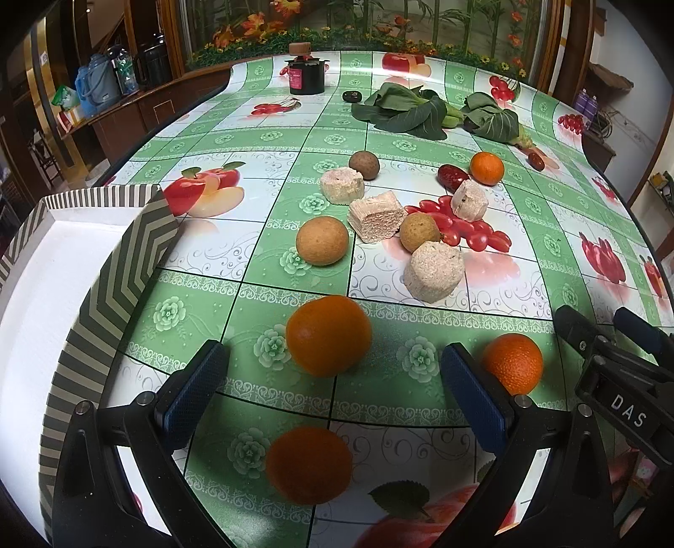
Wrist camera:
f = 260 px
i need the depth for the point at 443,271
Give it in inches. 4.7 inches
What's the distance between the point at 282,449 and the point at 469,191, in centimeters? 18.3 centimeters
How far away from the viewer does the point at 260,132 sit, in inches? 9.8 inches
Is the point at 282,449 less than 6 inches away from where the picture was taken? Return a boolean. true
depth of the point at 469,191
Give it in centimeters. 15.7 centimeters
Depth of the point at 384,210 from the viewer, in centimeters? 13.9 centimeters
